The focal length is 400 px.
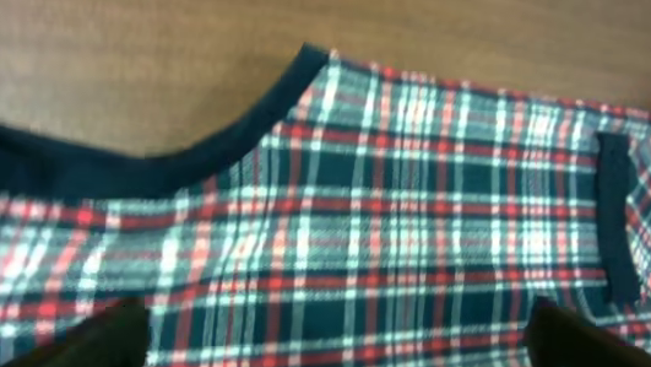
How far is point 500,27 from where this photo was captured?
0.269 meters

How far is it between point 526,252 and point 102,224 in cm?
23.7

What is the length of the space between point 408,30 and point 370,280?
0.505ft

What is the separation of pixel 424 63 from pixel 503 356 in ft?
0.598

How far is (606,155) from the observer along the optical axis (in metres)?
0.274

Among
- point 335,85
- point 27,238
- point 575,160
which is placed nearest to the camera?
point 27,238

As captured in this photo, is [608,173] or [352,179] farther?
[608,173]

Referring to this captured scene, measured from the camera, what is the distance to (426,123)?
235 mm

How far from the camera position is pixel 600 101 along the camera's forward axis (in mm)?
285

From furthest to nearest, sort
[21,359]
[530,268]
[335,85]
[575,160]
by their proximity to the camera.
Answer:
[575,160] → [530,268] → [335,85] → [21,359]

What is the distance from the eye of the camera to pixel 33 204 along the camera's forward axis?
0.571 ft

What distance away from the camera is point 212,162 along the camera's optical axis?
0.198 m

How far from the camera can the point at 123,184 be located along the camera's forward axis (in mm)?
185

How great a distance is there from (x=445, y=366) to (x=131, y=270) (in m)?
0.169

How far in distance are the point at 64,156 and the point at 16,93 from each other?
0.113ft

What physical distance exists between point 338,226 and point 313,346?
61 mm

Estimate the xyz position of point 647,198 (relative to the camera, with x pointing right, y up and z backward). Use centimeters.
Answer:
(24.3, -1.1, -28.7)

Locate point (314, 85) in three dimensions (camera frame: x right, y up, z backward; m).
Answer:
(-0.006, 0.053, -0.214)

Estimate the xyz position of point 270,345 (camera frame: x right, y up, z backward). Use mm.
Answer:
(-26, -78, -193)

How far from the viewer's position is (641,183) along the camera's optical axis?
28.7 centimetres

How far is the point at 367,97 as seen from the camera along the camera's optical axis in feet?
0.736

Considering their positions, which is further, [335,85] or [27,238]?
[335,85]
